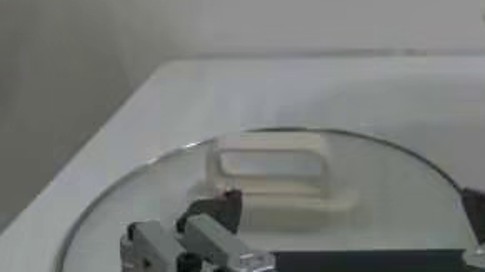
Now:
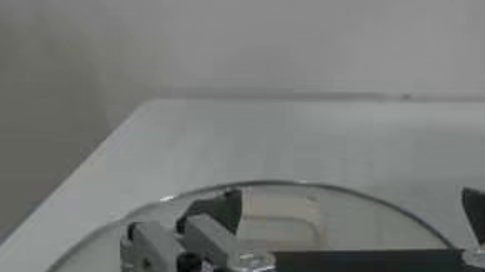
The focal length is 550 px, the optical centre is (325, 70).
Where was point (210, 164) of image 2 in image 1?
[228, 116]
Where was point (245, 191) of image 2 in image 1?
[261, 138]
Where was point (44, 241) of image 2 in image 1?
[82, 185]
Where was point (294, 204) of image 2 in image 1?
[305, 140]
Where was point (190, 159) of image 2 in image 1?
[209, 112]
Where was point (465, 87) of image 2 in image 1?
[467, 40]
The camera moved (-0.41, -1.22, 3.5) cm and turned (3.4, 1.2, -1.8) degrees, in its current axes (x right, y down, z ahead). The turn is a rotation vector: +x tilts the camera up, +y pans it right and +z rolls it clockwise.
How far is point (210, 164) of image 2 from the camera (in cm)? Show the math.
Same point in image 1: (228, 116)
Lens distortion: small
Corrected for the turn = (228, 116) rotated by (-3.4, -1.2, 1.8) degrees = (213, 146)
Parallax in y = 146 - 164 = -18 px
Pixels from centre = 146 - 70 = 76 px
Depth = (focal length · move down - pixels from centre · move ahead) / parallax = (550 · (-1.22) - 76 · 3.5) / (-18) = (-671 - 266) / (-18) = -937 / (-18) = 52.1 cm
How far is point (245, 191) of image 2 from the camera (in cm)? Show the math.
Same point in image 1: (261, 138)
Lens distortion: small
Corrected for the turn = (261, 138) rotated by (-3.4, -1.2, 1.8) degrees = (246, 169)
Parallax in y = 169 - 191 = -22 px
Pixels from centre = 169 - 70 = 99 px
Depth = (focal length · move down - pixels from centre · move ahead) / parallax = (550 · (-1.22) - 99 · 3.5) / (-22) = (-671 - 346.5) / (-22) = -1017.5 / (-22) = 46.2 cm
